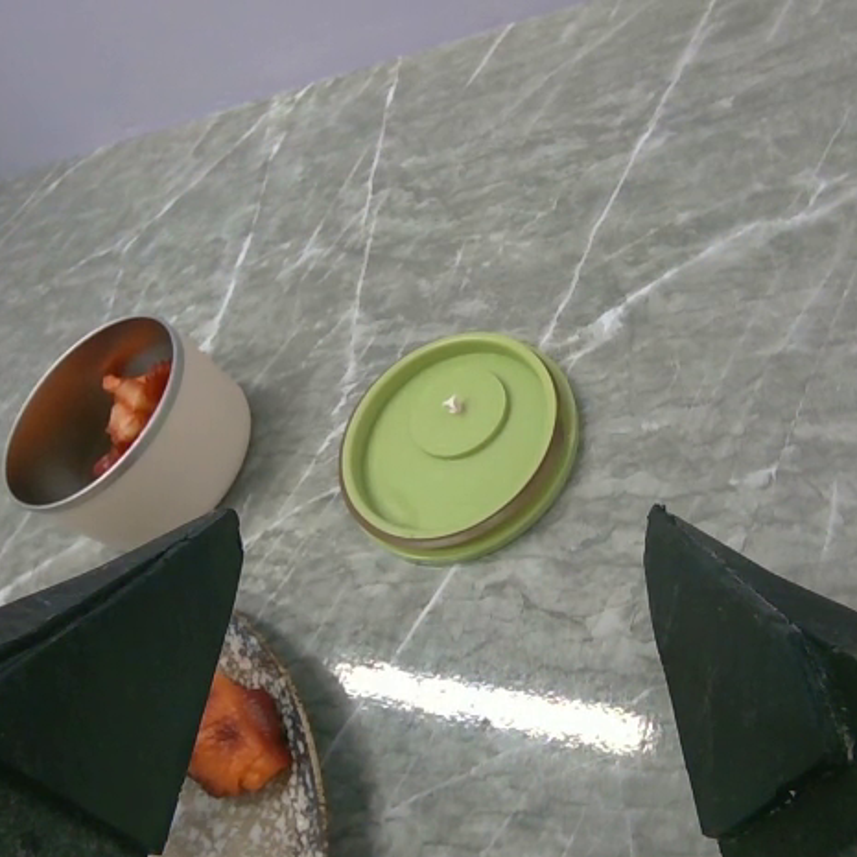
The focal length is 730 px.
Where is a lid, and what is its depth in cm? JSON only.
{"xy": [446, 437], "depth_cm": 32.3}
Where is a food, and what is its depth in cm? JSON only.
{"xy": [242, 751], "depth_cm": 27.2}
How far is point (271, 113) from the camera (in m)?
0.588
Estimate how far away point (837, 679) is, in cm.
7.1
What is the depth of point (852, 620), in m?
0.089
